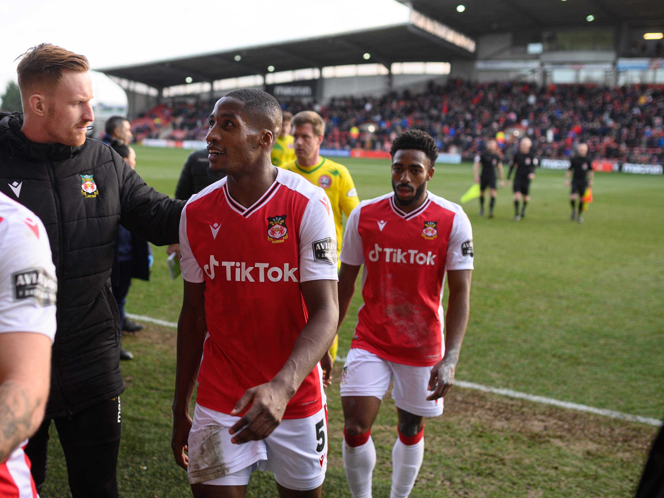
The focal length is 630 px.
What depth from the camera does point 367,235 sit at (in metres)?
4.08

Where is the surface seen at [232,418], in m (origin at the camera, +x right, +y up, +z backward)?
(-0.45, -0.77, -2.84)

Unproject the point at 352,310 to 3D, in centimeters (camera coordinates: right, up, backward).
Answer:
(27, -85, -879)

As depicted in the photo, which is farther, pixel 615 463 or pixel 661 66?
pixel 661 66

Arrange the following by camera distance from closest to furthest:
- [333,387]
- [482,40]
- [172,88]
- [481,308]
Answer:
[333,387], [481,308], [482,40], [172,88]

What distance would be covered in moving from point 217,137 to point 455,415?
358cm

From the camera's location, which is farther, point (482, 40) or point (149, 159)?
point (482, 40)

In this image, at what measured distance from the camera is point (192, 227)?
119 inches

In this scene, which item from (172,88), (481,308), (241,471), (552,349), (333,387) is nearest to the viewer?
(241,471)

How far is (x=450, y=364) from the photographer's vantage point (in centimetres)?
365

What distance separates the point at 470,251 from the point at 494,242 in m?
10.5

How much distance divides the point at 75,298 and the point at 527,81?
2057 inches

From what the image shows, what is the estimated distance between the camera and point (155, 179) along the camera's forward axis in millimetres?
23654

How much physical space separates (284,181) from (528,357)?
4.81m

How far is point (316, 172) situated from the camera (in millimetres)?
6197

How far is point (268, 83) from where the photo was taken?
6096 centimetres

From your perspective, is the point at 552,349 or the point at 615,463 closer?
the point at 615,463

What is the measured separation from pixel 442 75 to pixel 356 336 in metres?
53.9

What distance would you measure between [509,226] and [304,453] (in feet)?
48.0

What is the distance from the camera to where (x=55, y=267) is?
9.14 ft

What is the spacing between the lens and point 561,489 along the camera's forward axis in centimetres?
436

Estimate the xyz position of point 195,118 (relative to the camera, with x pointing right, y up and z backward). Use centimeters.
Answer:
(-1360, 1299, -6148)

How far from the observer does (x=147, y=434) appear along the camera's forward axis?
4693 mm
